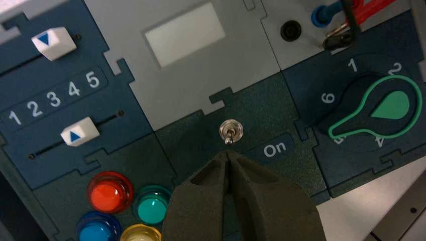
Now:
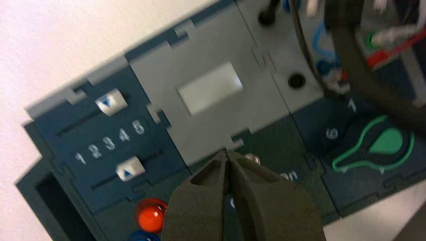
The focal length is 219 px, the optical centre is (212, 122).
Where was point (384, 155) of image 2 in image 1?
[387, 122]
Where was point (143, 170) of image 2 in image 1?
[97, 134]
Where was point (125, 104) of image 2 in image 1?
[73, 46]
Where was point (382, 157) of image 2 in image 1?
[385, 124]
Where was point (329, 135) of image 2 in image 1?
[324, 99]
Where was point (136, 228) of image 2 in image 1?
[89, 207]
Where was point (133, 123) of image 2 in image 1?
[87, 75]
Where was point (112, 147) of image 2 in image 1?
[57, 103]
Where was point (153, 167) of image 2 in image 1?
[110, 131]
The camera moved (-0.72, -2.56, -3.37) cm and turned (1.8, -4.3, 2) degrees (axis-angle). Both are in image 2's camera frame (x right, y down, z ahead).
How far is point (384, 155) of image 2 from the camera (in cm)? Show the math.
In image 1: (387, 122)
Lens distortion: small
Without the rotation = (387, 122) rotated by (-1.8, 4.3, -2) degrees = (416, 122)
Parallax in y = 122 - 155 = -33 px
Pixels from centre = 122 - 122 = 0 px
Depth = (focal length · move down - pixels from centre · move ahead) / parallax = (219 · (-2.56) - 0 · (-3.37)) / (-33) = (-560.64 - 0) / (-33) = -560.64 / (-33) = 17.0 cm
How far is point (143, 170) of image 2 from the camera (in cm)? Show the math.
In image 1: (97, 134)
Lens distortion: small
Without the rotation = (97, 134) rotated by (-1.8, 4.3, -2) degrees = (118, 144)
Parallax in y = 144 - 170 = -26 px
Pixels from centre = 144 - 122 = 22 px
Depth = (focal length · move down - pixels from centre · move ahead) / parallax = (219 · (-2.56) - 22 · (-3.37)) / (-26) = (-560.64 - (-74.14)) / (-26) = -486.5 / (-26) = 18.7 cm
